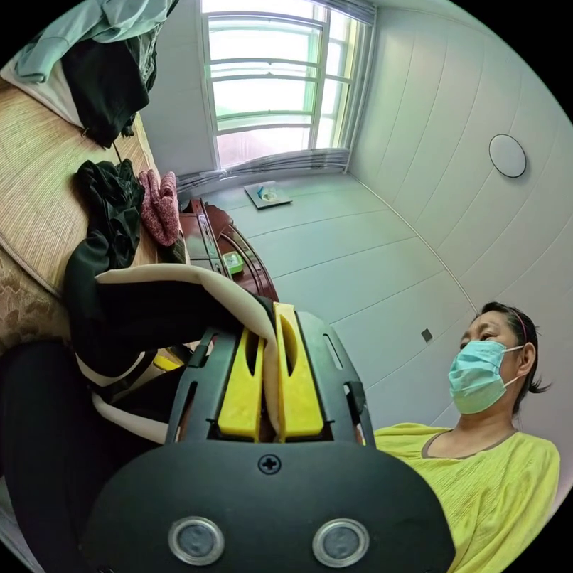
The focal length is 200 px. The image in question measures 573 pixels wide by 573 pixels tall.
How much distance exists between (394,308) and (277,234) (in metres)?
1.442

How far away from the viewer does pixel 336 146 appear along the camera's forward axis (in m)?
3.002

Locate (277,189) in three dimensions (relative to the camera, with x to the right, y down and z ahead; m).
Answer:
(-0.110, -1.402, 2.733)

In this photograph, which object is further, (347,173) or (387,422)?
(347,173)

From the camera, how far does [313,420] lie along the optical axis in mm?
60

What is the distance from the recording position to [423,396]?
1347 mm

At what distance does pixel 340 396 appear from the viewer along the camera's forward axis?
0.068 meters

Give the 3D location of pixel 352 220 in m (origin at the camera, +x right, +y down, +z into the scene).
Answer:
(0.858, -0.863, 2.494)

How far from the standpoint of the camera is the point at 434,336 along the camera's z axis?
1.669 meters

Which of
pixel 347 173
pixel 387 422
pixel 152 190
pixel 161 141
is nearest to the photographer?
pixel 152 190

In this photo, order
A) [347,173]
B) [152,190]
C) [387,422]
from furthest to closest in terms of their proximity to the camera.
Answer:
1. [347,173]
2. [387,422]
3. [152,190]

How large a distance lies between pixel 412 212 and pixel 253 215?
7.281ft

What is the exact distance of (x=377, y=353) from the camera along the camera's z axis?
1.538 metres

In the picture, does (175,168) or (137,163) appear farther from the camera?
(175,168)

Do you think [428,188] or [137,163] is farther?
[428,188]

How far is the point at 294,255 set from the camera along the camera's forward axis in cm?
204.3

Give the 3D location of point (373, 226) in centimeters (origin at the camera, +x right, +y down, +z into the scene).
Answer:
(115.0, -80.5, 248.2)

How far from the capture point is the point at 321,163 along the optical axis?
10.008 ft

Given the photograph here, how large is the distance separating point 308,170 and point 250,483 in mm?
3641

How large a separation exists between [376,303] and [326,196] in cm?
176.8

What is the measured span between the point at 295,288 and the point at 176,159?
86.38 inches

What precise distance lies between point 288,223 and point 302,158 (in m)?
1.371

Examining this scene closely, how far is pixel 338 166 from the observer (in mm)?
3228
